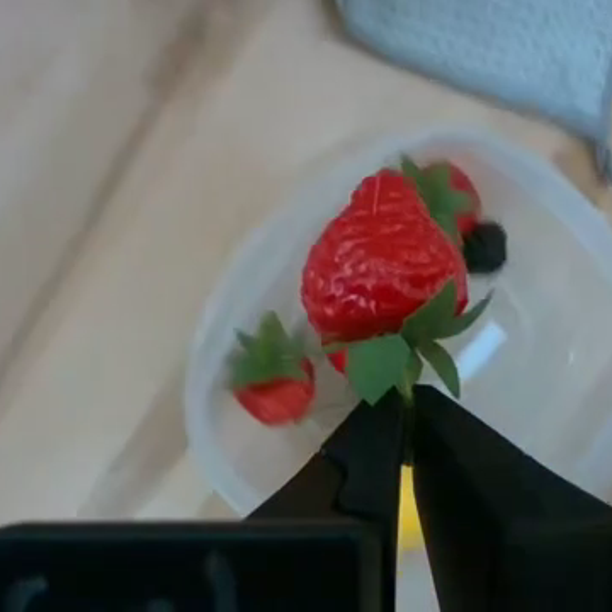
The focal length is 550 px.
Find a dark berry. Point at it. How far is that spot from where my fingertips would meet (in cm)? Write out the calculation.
Where the fingertips would meet: at (404, 408), depth ≈ 11.0 cm
Dark berry: at (487, 250), depth ≈ 22.0 cm
Ahead = object depth − fingertip depth = 22.0 − 11.0 = 11.0 cm
Right of the fingertips ≈ 4.3 cm
Down from the fingertips ≈ -4.4 cm
Total distance = √(ahead² + right² + down²) = √(11.0² + 4.3² + (-4.4)²) = 12.6 cm
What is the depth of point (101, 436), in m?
0.249
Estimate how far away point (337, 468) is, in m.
0.070
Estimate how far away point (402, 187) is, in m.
0.123
